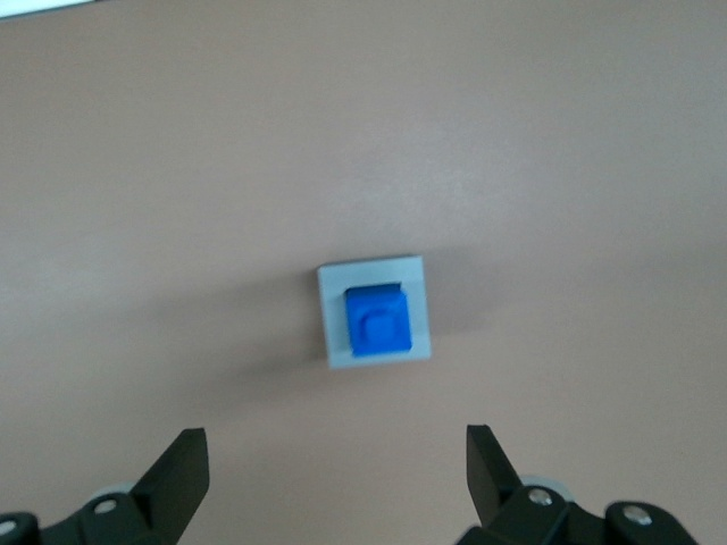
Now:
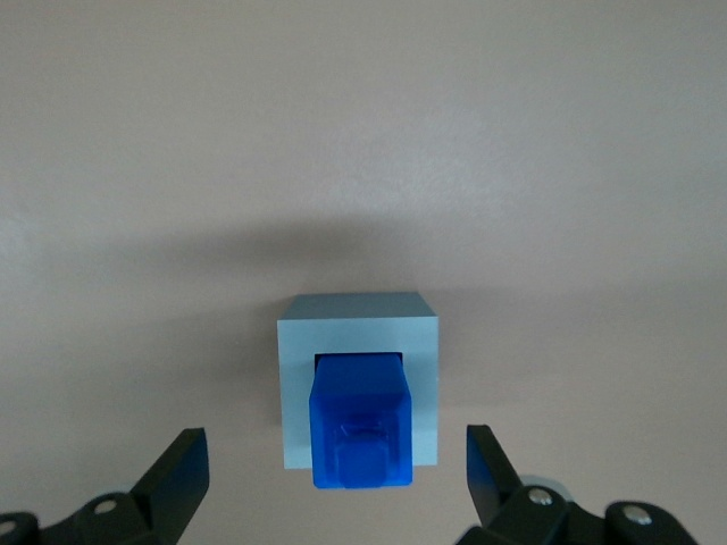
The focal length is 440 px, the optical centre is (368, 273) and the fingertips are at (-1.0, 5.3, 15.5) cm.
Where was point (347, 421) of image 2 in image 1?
[369, 312]
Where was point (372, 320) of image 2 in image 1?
[379, 263]
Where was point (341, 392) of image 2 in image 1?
[364, 298]
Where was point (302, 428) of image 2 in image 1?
[341, 340]
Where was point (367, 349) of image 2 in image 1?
[378, 282]
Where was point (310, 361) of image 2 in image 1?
[342, 294]
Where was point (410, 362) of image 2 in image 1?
[406, 287]
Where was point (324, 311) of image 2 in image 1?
[347, 264]
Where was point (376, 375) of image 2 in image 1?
[384, 291]
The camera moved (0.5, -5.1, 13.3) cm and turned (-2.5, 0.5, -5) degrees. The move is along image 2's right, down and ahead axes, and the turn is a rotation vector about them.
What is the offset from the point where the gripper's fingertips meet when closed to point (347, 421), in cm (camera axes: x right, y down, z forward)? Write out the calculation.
In image 1: (369, 312)
Lens distortion: small
With the camera's turn undone = (369, 312) rotated by (2.5, -0.5, 5) degrees = (363, 293)
Disparity in y = 293 - 421 = -128 px
Pixels from centre = 293 - 273 = 20 px
Depth = (focal length * move down - pixels from centre * move ahead) / disparity = (440 * (-5.1) - 20 * 13.3) / (-128) = (-2244 - 266) / (-128) = -2510 / (-128) = 19.6 cm
Right of the camera = (x - centre x) * depth / focal length = (347 - 368) * 19.6 / 440 = -0.9 cm
Down from the camera = (y - centre y) * depth / focal length = (421 - 273) * 19.6 / 440 = 6.6 cm
From the fingertips = (right, down, depth) - fingertips = (-0.9, 6.6, 19.6) - (-1.0, 5.3, 15.5) = (0.1, 1.3, 4.1) cm
Is that point where the fingertips would close? no
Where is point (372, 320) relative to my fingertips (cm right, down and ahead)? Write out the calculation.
In image 1: (379, 263)
Lens distortion: small
With the camera's turn undone = (379, 263) rotated by (2.5, -0.5, 5) degrees = (377, 245)
Disparity in y = 245 - 320 = -75 px
Pixels from centre = 245 - 273 = -28 px
Depth = (focal length * move down - pixels from centre * move ahead) / disparity = (440 * (-5.1) - (-28) * 13.3) / (-75) = (-2244 - (-372.4)) / (-75) = -1871.6 / (-75) = 25.0 cm
Right of the camera = (x - centre x) * depth / focal length = (372 - 368) * 25.0 / 440 = 0.2 cm
Down from the camera = (y - centre y) * depth / focal length = (320 - 273) * 25.0 / 440 = 2.7 cm
From the fingertips = (right, down, depth) - fingertips = (0.2, 2.7, 25.0) - (-1.0, 5.3, 15.5) = (1.2, -2.6, 9.5) cm
Is that point where the fingertips would close? no
